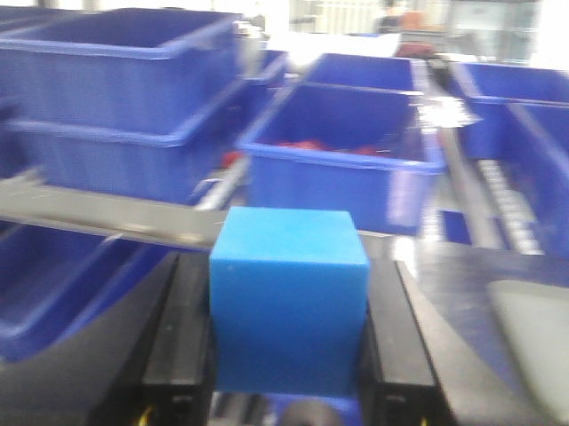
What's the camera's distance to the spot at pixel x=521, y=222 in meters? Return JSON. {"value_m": 0.881}
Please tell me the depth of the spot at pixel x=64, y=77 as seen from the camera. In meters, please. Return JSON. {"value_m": 0.784}
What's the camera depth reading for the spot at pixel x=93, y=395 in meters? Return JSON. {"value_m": 0.061}
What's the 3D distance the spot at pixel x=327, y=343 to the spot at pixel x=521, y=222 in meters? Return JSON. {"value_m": 0.915}
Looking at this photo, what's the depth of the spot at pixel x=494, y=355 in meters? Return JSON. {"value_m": 0.492}
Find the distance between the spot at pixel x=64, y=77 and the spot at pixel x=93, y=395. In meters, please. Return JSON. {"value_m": 0.834}
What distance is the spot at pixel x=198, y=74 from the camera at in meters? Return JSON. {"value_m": 0.931}
